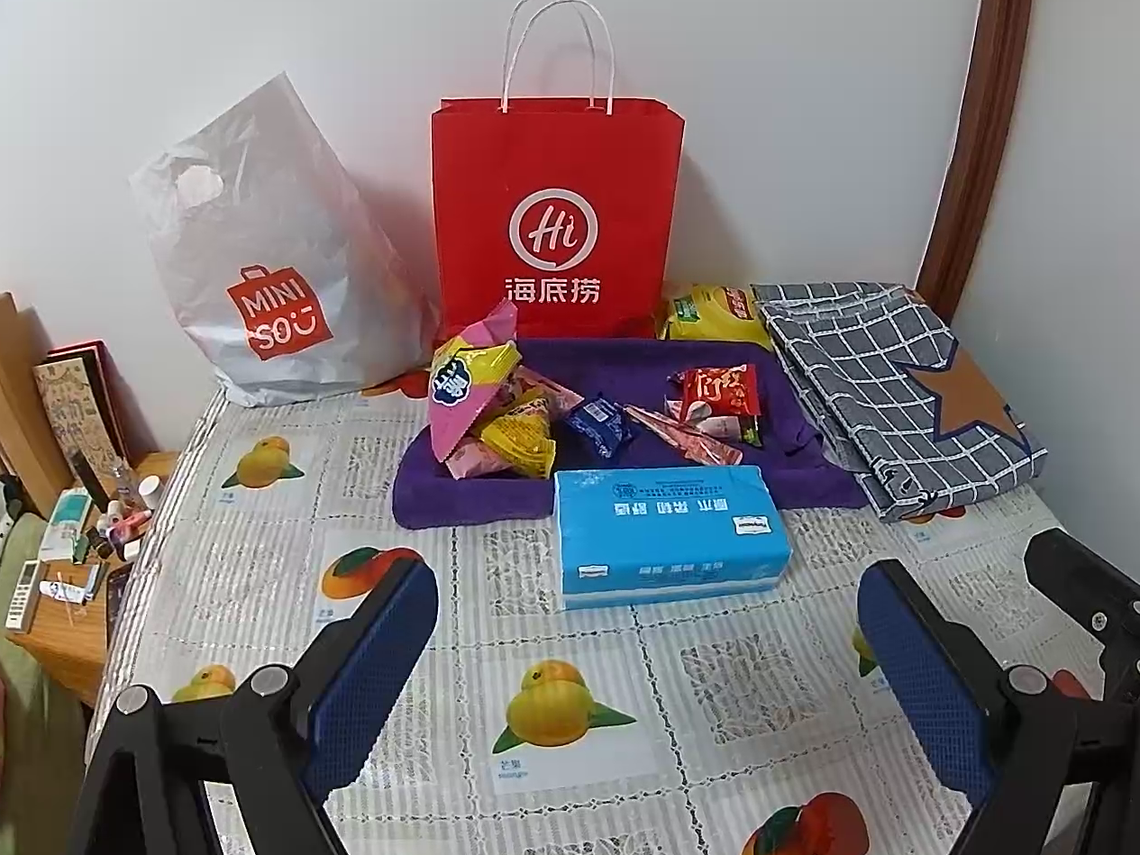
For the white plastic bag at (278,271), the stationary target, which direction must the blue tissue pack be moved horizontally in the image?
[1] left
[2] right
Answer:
1
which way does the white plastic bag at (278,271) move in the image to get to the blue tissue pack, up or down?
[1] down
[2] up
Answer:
1
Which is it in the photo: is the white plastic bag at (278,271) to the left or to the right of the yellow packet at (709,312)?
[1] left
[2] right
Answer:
1
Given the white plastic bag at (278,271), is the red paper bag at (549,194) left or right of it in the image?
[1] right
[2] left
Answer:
1
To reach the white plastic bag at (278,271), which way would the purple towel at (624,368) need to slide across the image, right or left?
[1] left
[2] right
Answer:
1
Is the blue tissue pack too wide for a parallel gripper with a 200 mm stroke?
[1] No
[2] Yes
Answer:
1
